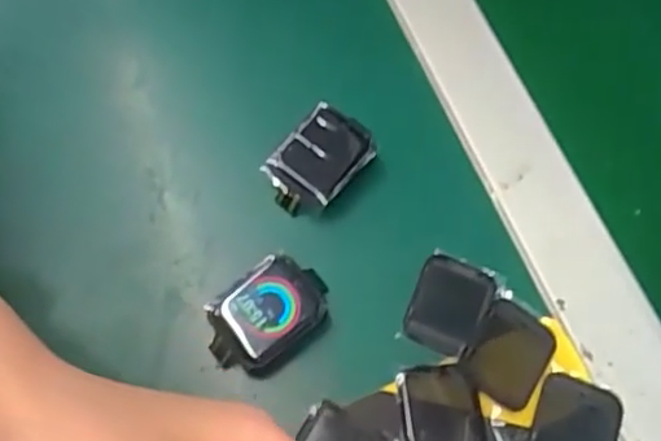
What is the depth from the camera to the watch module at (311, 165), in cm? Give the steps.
Edges: (357, 120), (277, 203)
True size parallel to the image plane ≈ 5.2 cm
Size in the image = √((357 − 277)² + (203 − 120)²) = 115 px
Focal length ≈ 750 px
Depth = focal length × true size ÷ size in the image = 750 × 5.2 ÷ 115 = 33.9 cm
